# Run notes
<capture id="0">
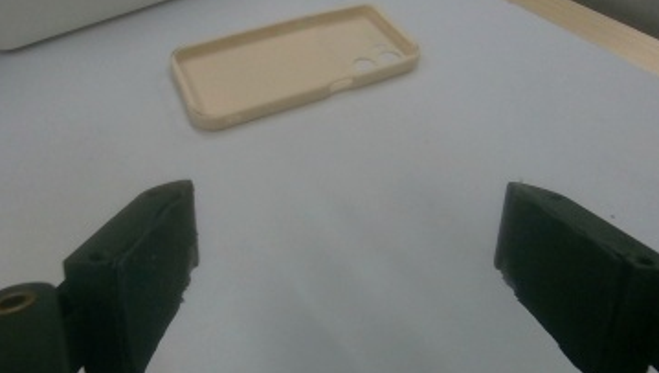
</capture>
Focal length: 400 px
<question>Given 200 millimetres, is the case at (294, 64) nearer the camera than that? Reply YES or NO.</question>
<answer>NO</answer>
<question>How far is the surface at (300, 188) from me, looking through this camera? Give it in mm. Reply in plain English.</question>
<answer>221 millimetres, roughly.</answer>
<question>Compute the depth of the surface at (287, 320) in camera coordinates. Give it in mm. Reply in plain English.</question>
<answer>Maybe 178 millimetres.</answer>
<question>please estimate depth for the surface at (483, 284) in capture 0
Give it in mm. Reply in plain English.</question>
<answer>It's 195 millimetres away.</answer>
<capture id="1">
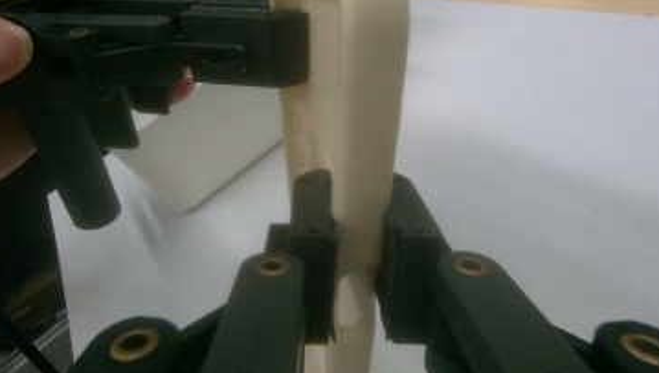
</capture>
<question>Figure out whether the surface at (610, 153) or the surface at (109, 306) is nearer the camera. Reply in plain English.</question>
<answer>The surface at (610, 153).</answer>
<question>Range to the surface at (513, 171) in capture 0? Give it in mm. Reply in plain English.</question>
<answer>About 238 millimetres.</answer>
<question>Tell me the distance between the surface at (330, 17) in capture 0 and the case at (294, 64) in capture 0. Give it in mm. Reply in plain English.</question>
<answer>63 millimetres</answer>
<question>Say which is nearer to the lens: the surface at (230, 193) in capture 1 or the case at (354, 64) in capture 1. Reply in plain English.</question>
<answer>The case at (354, 64) in capture 1 is nearer the lens.</answer>
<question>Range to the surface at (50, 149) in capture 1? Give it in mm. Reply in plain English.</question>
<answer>It's about 170 millimetres away.</answer>
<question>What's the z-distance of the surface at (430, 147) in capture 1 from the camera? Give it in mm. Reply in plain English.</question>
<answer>Approximately 305 millimetres.</answer>
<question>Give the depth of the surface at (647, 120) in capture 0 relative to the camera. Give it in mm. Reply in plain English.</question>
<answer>Approximately 273 millimetres.</answer>
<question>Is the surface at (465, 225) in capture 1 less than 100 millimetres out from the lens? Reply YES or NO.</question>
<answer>NO</answer>
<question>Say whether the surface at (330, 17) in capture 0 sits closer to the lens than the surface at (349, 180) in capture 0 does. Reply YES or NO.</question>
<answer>NO</answer>
